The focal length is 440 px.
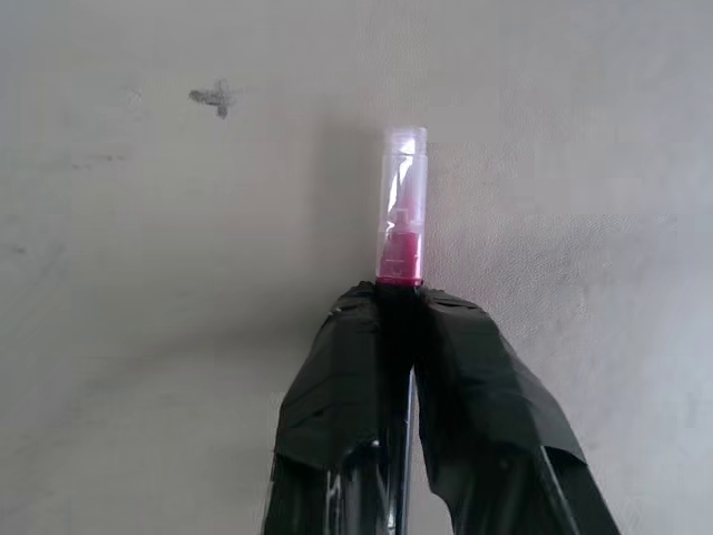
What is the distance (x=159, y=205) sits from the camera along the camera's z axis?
3.68 inches

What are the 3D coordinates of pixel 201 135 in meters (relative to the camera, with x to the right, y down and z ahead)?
(-0.032, -0.028, 0.094)

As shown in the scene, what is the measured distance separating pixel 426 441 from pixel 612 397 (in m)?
0.062

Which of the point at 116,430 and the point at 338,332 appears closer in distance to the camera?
the point at 338,332

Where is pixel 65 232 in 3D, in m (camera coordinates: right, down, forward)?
(-0.060, -0.007, 0.092)

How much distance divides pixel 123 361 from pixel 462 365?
72 millimetres

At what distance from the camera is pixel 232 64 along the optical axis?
0.094 meters

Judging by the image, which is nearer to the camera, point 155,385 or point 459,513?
point 459,513

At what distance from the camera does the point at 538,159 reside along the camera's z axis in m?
0.103

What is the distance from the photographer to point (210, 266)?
0.311 feet

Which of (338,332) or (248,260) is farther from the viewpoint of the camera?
(248,260)

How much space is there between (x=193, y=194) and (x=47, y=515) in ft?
0.250

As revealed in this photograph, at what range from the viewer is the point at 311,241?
97mm

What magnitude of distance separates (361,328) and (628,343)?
78mm

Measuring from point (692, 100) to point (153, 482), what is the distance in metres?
0.157

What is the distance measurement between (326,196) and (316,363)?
0.042 meters

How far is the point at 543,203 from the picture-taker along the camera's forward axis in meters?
0.104

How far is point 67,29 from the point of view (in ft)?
0.293

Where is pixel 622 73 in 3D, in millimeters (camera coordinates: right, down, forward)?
(66, -47, 105)

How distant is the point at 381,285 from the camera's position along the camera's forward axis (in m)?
0.093

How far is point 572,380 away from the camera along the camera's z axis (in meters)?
0.108
